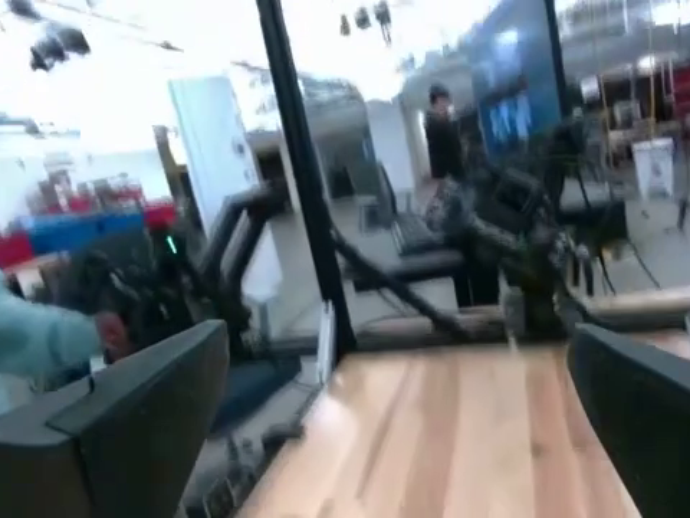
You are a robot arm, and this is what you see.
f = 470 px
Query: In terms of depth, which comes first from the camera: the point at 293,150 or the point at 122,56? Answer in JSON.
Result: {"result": "point at 293,150"}
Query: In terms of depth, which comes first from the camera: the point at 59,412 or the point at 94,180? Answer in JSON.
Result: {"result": "point at 59,412"}
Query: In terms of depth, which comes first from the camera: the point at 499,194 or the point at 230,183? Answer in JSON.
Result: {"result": "point at 499,194"}
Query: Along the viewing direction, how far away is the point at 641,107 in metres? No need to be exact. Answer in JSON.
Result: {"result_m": 4.6}
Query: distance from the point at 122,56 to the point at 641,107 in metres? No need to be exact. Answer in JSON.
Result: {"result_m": 5.0}
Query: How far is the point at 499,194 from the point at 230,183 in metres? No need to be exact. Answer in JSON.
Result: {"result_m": 3.5}
